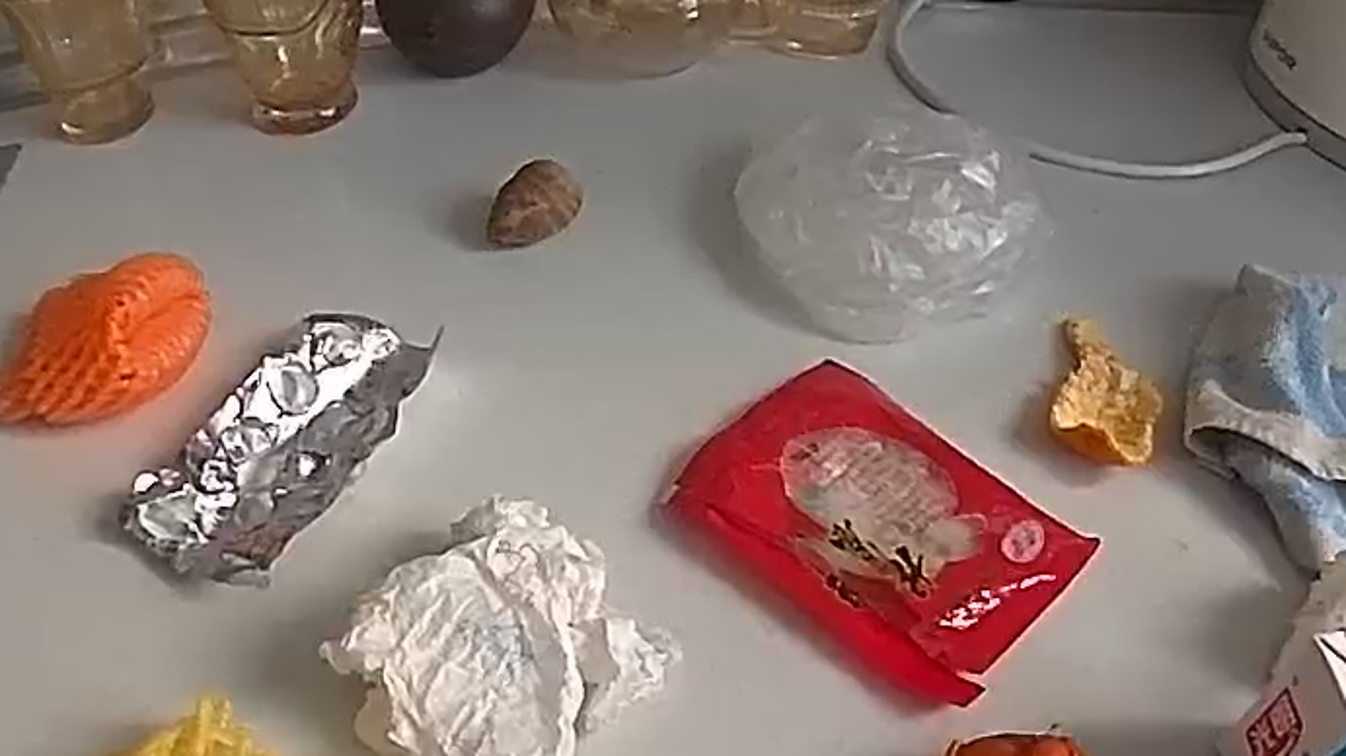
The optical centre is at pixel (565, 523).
<question>Give the 3D coordinates of the tissue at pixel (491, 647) relative to the camera origin, in metres, with the axis convention x right, y down, z forward.</question>
<answer>[-0.016, 0.042, 0.312]</answer>
<question>Relative to the camera, where is the red wrapper? Axes are x right, y down, z forward; units are metres.</question>
<answer>[0.085, 0.001, 0.367]</answer>
